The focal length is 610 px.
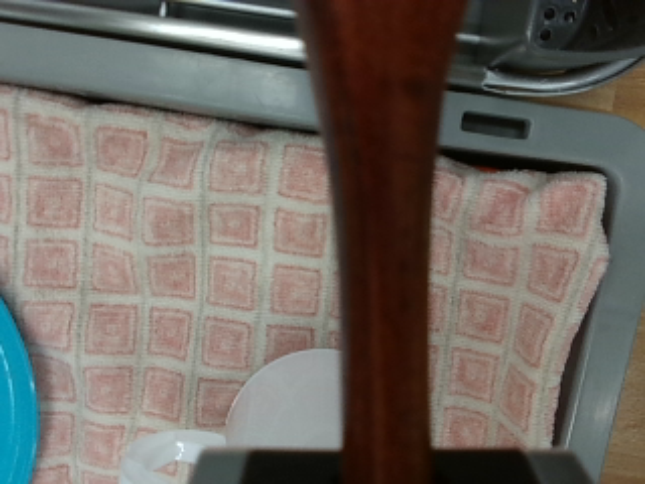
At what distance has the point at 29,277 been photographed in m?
0.217

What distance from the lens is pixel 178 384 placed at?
0.226m

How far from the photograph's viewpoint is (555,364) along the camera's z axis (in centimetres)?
19.7

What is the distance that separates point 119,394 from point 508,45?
0.178 m

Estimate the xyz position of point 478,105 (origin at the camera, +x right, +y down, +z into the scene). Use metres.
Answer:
(0.043, -0.040, 0.184)

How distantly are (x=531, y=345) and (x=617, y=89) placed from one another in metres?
0.109

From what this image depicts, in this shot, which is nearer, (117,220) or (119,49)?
(119,49)

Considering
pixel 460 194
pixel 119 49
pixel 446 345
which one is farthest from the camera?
pixel 446 345

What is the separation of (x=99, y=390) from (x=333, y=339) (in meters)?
0.087

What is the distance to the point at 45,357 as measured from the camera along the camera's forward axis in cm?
22.3

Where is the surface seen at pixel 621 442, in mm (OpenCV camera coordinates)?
(133, 93, 286)

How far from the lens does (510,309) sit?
21.3cm

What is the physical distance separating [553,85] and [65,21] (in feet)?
0.464

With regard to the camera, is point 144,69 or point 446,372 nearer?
point 144,69

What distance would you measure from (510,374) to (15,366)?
0.565ft

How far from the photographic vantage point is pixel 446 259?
21.4cm

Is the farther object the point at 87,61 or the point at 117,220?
the point at 117,220

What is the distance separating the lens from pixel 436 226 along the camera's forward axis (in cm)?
20.9

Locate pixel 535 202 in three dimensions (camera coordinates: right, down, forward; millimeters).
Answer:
(64, -12, 195)

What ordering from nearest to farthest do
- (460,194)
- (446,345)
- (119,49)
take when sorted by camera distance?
(119,49)
(460,194)
(446,345)

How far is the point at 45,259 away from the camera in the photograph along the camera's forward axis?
21.7 cm

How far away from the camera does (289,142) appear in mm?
202

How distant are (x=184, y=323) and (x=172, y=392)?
0.085 ft
